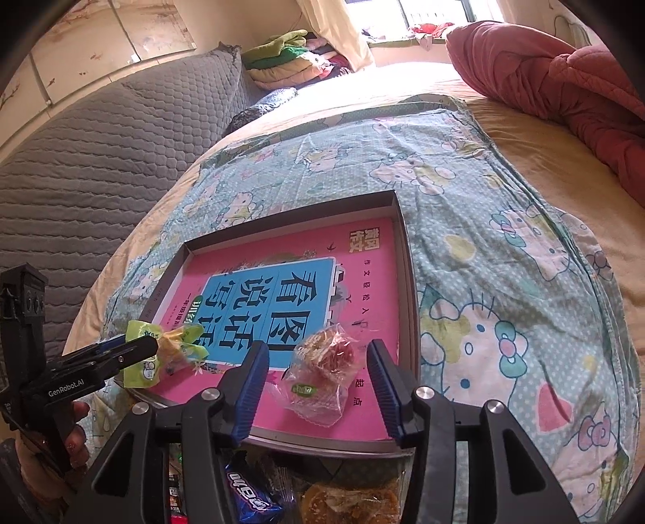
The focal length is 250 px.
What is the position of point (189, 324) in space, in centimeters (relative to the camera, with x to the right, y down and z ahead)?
(-14.8, 4.8, 25.3)

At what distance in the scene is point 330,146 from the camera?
0.42 meters

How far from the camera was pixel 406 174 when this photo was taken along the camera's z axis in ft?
0.97

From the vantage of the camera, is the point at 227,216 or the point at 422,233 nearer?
the point at 422,233

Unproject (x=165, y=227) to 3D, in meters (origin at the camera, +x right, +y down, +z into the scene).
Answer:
(-0.346, -0.122, 0.468)

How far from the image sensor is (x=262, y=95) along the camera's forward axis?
1341 mm

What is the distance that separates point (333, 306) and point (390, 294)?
0.155ft

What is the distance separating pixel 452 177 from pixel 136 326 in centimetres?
39.1

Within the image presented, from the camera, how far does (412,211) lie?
247 millimetres

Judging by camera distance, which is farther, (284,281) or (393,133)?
(393,133)

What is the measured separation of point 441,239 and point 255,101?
165.6cm

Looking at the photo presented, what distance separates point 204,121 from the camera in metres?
0.89

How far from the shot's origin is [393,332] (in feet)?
0.55

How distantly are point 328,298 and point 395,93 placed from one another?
0.73m

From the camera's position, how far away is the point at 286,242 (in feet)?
0.92

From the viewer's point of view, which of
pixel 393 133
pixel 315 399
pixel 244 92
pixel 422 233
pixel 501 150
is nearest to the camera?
pixel 315 399

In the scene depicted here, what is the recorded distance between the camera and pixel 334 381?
120 mm
